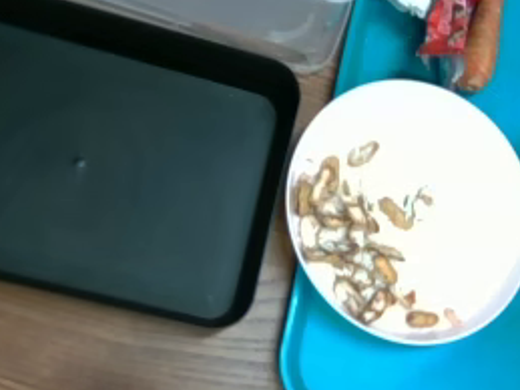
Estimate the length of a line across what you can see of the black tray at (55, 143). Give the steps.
Real size ≈ 18.9 cm
Edges: (17, 280), (83, 8)
Apparent size = sqrt((83 - 17)^2 + (280 - 8)^2) = 280 px
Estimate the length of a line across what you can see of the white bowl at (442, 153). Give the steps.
Real size ≈ 18.4 cm
Edges: (409, 81), (409, 342)
Apparent size = 342 - 81 = 261 px
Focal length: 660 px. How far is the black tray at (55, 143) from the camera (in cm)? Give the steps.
Depth = focal length * real size / apparent size = 660 * 18.9 / 280 = 44.5 cm
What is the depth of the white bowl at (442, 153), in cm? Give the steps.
Depth = focal length * real size / apparent size = 660 * 18.4 / 261 = 46.5 cm
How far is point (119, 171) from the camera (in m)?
0.445
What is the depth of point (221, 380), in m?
0.429
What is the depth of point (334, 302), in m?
0.429
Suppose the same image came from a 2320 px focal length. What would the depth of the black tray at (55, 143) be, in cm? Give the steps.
Depth = focal length * real size / apparent size = 2320 * 18.9 / 280 = 156.6 cm
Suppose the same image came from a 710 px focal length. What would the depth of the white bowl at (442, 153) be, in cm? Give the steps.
Depth = focal length * real size / apparent size = 710 * 18.4 / 261 = 50.1 cm
